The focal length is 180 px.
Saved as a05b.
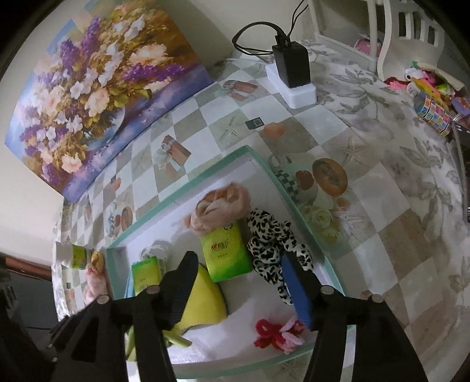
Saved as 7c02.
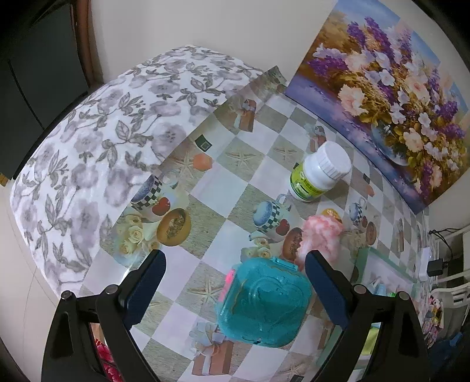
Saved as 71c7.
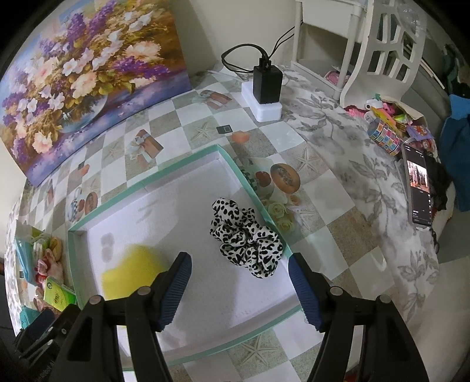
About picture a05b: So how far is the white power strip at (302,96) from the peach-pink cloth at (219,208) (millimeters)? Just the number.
207

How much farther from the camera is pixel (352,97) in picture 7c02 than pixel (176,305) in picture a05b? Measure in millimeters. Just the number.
233

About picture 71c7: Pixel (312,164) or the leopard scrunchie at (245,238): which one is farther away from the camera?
pixel (312,164)

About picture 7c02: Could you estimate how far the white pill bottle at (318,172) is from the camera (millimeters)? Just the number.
214

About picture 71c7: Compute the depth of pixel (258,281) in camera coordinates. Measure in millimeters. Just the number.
194

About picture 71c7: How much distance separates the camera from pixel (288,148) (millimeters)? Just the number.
274

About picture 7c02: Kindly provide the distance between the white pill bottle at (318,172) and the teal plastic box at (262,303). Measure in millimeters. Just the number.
171

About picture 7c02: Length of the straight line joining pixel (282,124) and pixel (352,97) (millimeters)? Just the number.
202

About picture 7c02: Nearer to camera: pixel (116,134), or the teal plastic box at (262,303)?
teal plastic box at (262,303)

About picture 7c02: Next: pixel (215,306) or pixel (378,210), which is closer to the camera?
pixel (215,306)

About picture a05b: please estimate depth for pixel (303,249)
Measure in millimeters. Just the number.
152

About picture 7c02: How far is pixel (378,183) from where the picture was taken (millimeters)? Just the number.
354

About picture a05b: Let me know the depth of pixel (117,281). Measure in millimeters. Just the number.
235

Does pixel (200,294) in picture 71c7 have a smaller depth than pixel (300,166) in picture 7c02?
Yes

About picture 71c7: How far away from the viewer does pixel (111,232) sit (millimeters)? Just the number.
224

